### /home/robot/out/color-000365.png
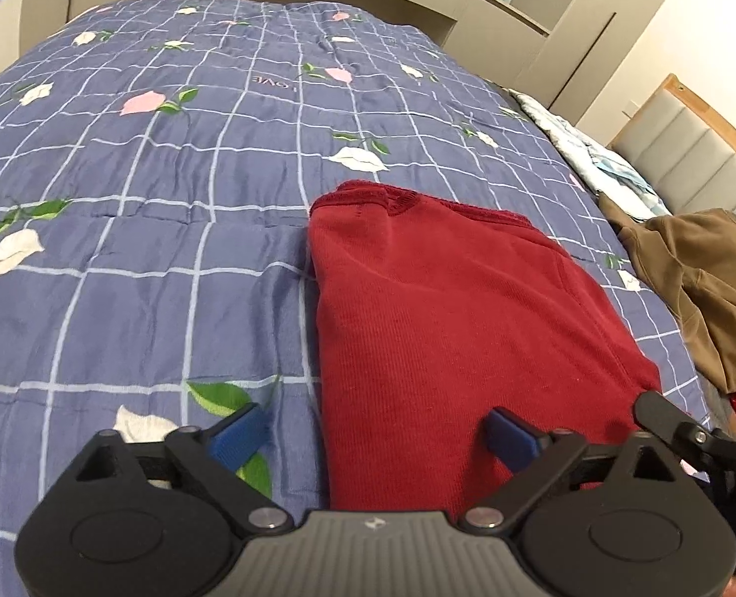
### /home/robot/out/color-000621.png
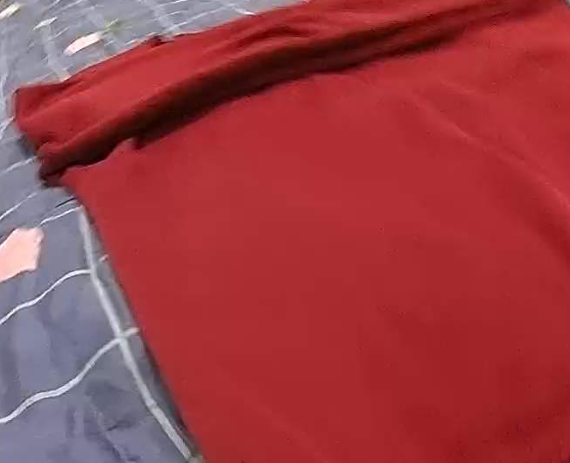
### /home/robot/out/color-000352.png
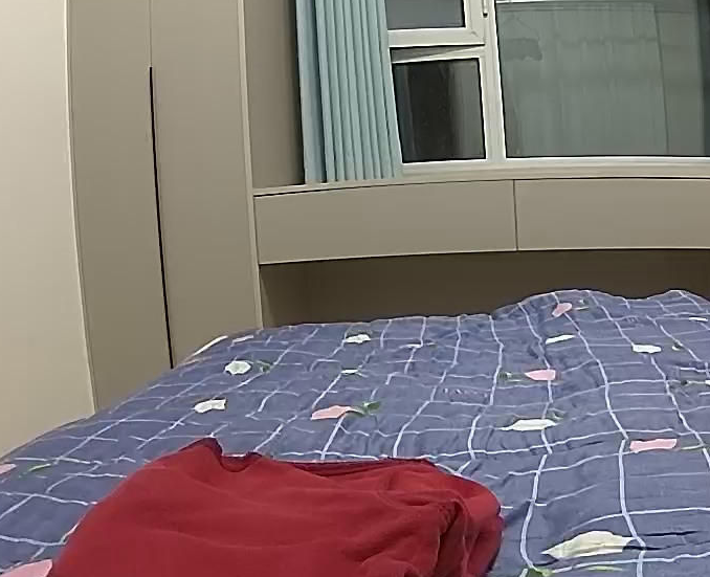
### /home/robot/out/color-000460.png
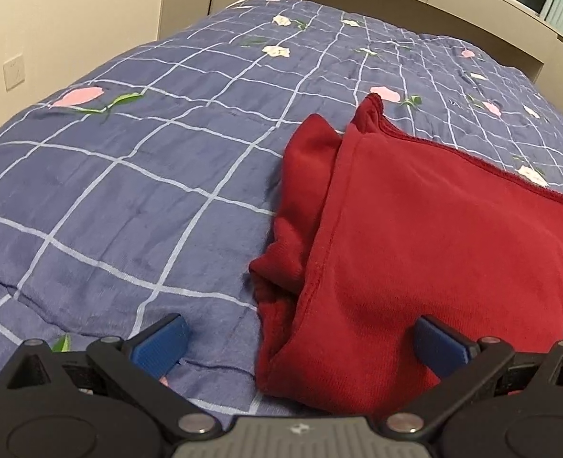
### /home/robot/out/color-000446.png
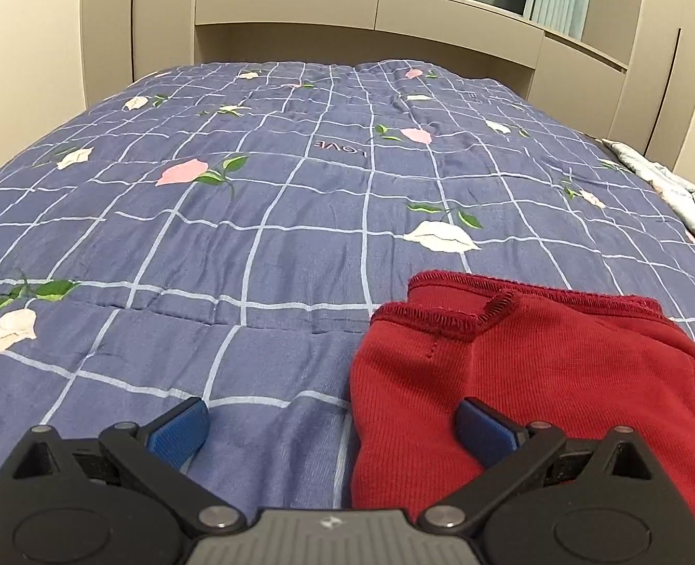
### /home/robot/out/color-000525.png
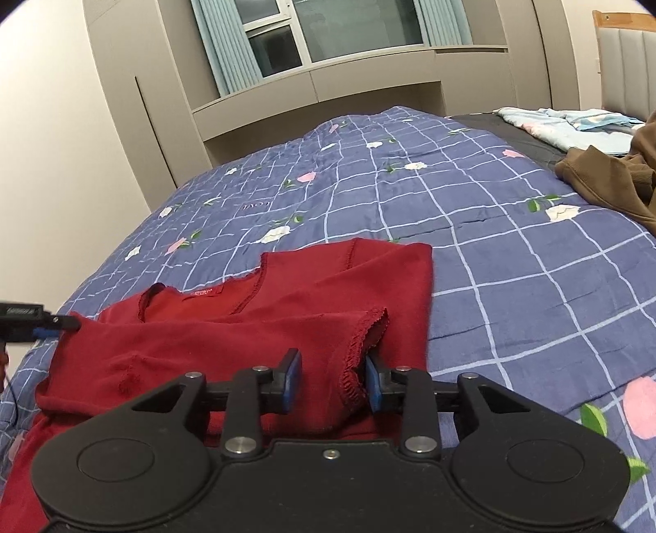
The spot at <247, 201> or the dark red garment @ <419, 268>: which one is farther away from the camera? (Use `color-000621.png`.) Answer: the spot at <247, 201>
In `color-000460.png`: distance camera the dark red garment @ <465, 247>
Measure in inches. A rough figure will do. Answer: 7 inches
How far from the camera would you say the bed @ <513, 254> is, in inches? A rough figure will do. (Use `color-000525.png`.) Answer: 9 inches
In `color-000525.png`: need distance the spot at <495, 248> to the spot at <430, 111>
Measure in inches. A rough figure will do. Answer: 63 inches
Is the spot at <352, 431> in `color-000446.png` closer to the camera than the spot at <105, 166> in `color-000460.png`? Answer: yep
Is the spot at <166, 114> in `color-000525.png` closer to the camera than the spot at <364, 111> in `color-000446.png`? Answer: nope
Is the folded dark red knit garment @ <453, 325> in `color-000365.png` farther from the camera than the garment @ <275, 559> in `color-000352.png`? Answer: nope
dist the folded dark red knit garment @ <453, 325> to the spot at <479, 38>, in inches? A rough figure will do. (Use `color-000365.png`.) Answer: 68 inches
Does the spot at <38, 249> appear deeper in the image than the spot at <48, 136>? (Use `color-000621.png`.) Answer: nope
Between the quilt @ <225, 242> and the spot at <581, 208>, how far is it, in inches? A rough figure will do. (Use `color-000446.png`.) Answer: 13 inches
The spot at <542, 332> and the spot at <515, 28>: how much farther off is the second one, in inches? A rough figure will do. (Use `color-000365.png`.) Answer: 43 inches
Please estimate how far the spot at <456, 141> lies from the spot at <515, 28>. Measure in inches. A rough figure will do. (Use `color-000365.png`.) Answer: 59 inches
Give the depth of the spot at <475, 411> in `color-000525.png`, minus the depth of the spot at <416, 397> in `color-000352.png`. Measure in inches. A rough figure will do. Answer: -32 inches
